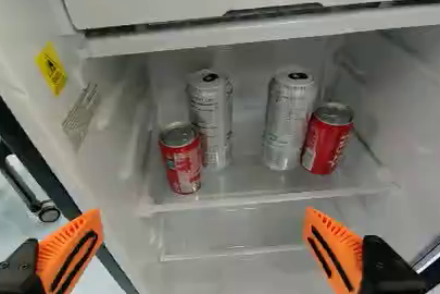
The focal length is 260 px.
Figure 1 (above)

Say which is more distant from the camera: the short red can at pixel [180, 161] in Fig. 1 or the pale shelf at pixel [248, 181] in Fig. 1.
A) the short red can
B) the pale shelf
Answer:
B
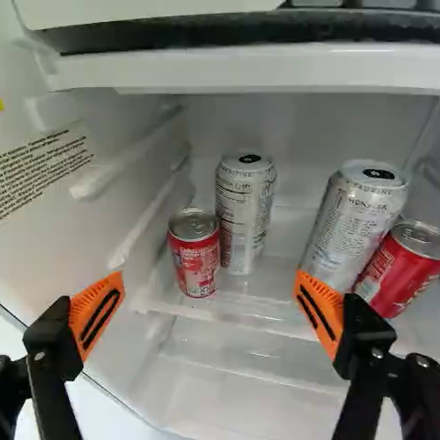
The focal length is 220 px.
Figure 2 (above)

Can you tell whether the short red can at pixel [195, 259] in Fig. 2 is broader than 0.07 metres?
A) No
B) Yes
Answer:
A
